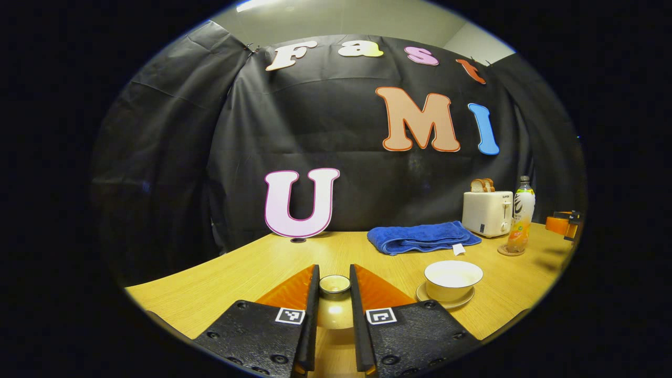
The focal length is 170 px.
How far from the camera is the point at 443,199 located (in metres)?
0.645

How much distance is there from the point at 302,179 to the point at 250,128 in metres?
0.383

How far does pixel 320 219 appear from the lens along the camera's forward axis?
25.24 inches

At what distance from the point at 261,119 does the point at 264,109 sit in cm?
7.1

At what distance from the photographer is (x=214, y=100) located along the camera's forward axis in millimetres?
555

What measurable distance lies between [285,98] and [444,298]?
94.7cm

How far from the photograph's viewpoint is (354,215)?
2.322 feet

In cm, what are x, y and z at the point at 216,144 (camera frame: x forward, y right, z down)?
(61.8, -56.4, -25.6)

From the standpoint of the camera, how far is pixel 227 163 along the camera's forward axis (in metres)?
0.636

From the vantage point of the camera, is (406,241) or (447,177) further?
(447,177)

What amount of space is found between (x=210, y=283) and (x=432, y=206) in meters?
0.810

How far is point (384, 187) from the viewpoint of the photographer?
0.676 m

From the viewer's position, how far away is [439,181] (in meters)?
0.637

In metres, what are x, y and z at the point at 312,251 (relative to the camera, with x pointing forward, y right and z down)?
(0.473, -0.071, 0.202)

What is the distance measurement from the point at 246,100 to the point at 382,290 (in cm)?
97.1

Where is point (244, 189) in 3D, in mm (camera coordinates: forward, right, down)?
(661, -400, -13)

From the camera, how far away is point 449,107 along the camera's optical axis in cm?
57.5

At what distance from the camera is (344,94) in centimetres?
63.3

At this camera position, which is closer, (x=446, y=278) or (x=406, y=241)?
(x=446, y=278)

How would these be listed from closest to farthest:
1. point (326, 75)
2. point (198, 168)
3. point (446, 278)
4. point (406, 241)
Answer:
point (446, 278)
point (406, 241)
point (198, 168)
point (326, 75)

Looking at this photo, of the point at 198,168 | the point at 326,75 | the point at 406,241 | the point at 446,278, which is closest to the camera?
the point at 446,278

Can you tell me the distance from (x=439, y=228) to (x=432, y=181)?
0.238m

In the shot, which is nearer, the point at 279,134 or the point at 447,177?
the point at 447,177
